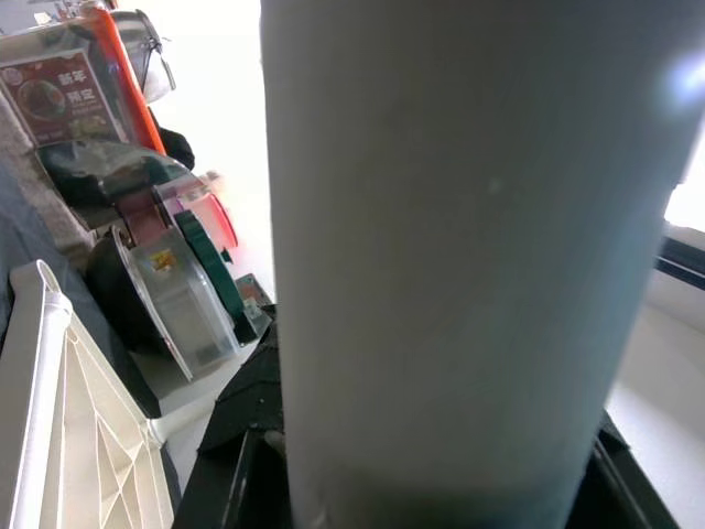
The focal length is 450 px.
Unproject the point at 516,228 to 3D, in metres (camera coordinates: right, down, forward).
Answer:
(0.016, -0.004, 0.045)

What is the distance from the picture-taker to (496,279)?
47mm

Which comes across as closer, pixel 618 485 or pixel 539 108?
pixel 539 108

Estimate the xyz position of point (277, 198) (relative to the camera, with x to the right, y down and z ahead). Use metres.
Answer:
(-0.009, -0.007, 0.051)

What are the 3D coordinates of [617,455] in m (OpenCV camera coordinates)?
(0.040, 0.029, 0.068)

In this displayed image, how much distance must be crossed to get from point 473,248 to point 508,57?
18mm

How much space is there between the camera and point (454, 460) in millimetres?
55

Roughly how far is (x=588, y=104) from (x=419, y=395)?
0.113 ft

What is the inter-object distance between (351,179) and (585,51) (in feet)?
0.078

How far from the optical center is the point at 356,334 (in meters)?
0.051

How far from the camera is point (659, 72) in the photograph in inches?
1.61

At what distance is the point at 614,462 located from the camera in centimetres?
6.7

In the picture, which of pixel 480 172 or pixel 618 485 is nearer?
pixel 480 172

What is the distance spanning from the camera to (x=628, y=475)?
65 millimetres

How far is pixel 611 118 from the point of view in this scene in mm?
42

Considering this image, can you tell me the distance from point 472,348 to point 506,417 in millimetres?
11

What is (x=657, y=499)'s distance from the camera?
6.3cm

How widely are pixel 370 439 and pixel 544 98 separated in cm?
4.2

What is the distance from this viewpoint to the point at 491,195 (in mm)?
44

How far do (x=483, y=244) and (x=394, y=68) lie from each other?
0.019 meters

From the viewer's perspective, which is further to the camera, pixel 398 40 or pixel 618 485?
pixel 618 485
